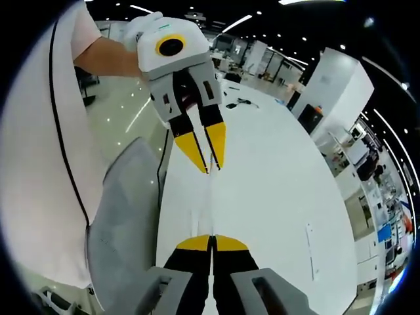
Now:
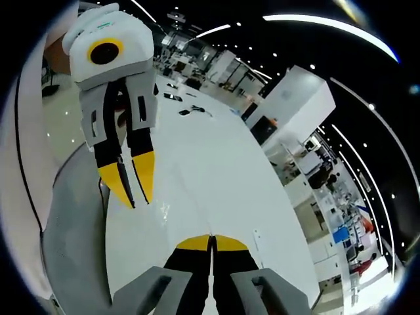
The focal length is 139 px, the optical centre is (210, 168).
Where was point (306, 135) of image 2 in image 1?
[351, 122]
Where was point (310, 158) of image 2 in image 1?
[358, 147]
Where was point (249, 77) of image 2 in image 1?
[285, 66]
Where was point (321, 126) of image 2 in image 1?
[364, 111]
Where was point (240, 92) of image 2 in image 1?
[280, 81]
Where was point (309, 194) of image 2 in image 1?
[358, 186]
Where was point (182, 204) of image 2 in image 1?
[238, 196]
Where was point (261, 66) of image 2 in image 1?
[295, 52]
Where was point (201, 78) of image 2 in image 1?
[239, 71]
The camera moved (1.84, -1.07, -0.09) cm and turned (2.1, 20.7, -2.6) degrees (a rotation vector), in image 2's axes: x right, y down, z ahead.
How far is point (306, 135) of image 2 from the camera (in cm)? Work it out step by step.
Match in image 1: (351, 122)
Lens distortion: too large to triangulate
Depth ≈ 271.9 cm
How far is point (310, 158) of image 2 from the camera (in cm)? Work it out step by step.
Match in image 1: (358, 147)
Lens distortion: too large to triangulate
Depth ≈ 203.8 cm
